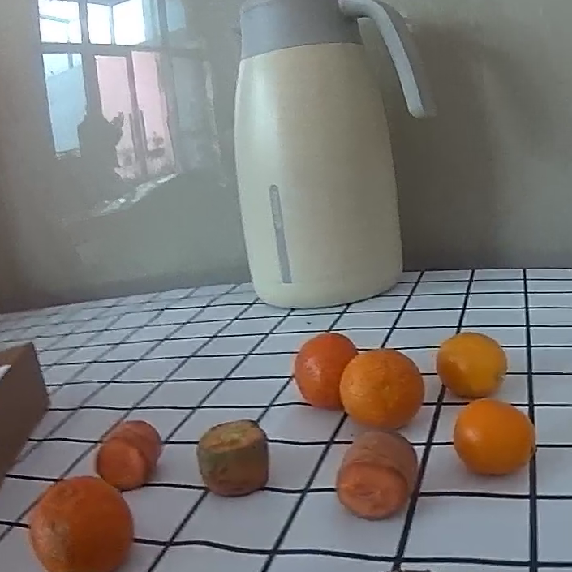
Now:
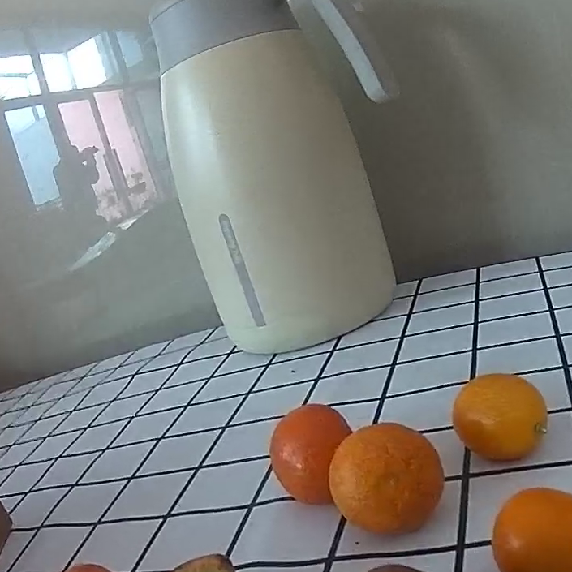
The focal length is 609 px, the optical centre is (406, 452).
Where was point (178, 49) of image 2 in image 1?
[261, 42]
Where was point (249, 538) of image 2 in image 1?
[268, 424]
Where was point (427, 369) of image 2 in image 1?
[419, 334]
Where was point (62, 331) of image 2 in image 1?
[95, 265]
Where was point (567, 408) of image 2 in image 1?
[524, 372]
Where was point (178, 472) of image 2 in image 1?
[206, 380]
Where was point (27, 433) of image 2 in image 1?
[58, 342]
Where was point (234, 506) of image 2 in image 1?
[255, 405]
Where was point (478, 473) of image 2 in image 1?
[449, 403]
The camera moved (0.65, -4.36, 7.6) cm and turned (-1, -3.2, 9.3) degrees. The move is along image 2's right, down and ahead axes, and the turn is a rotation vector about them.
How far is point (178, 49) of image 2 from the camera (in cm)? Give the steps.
In image 1: (261, 42)
Lens distortion: too large to triangulate
Estimated depth ~ 31.3 cm
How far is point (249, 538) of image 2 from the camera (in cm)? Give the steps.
In image 1: (268, 424)
Lens distortion: small
With the camera's turn undone = (268, 424) rotated by (1, 3.2, -9.3) degrees = (300, 433)
Shift in y = 433 - 538 = -105 px
Pixels from centre = 433 - 452 = -19 px
Depth = (focal length * move down - pixels from centre * move ahead) / shift = (609 * (-4.36) - (-19) * 7.6) / (-105) = (-2655.24 - (-144.4)) / (-105) = -2510.84 / (-105) = 23.9 cm
